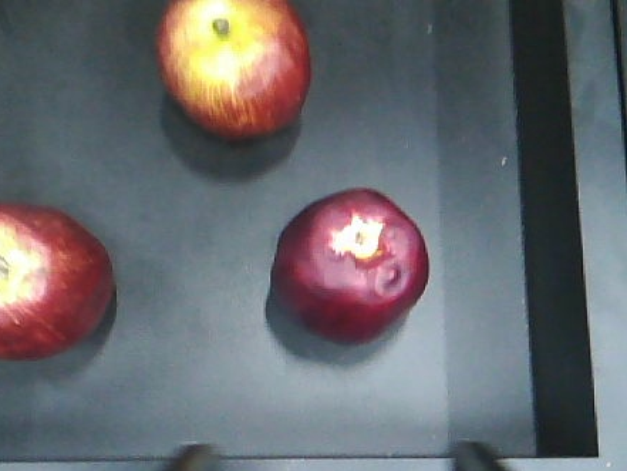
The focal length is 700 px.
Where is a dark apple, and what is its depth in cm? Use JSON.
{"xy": [24, 283], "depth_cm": 29.4}
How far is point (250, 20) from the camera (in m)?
0.324
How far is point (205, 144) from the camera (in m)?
0.392
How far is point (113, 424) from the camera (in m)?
0.362
